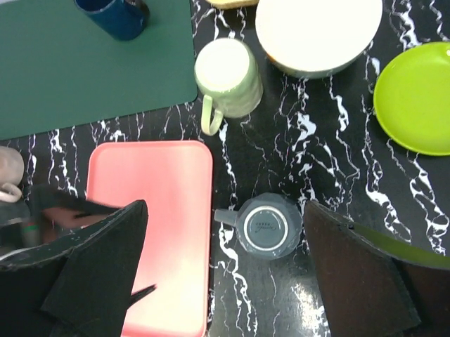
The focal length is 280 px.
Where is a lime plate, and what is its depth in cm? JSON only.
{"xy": [411, 95], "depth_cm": 36.9}
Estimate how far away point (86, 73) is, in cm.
50.9
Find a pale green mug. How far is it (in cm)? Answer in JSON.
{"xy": [227, 73], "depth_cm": 34.7}
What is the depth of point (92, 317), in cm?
8.9
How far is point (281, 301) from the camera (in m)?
0.385
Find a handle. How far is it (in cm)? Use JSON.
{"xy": [13, 193], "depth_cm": 48.8}
